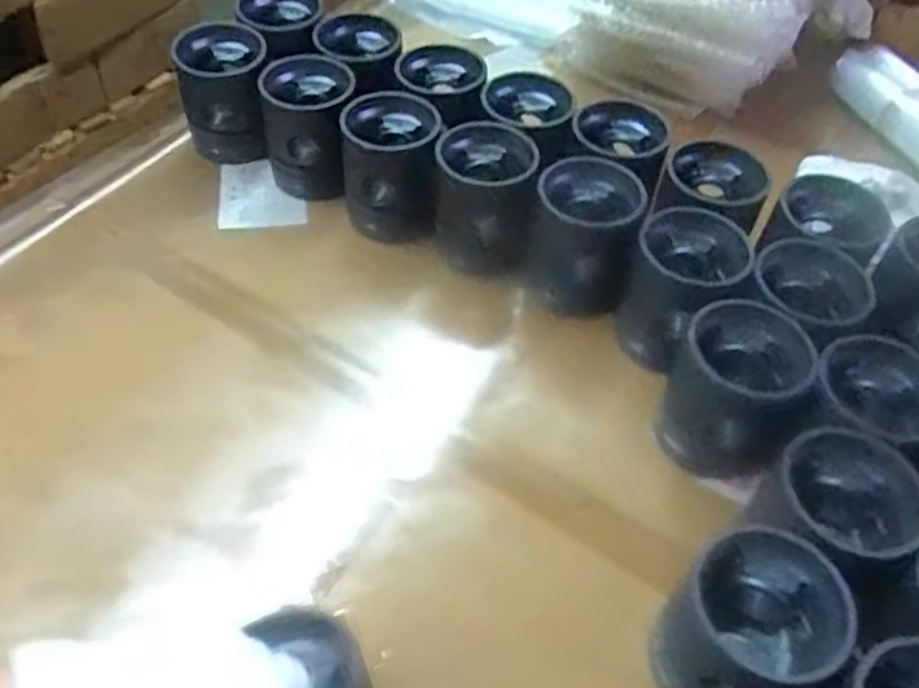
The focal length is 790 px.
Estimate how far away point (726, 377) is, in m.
0.558
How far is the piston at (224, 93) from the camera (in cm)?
81.8
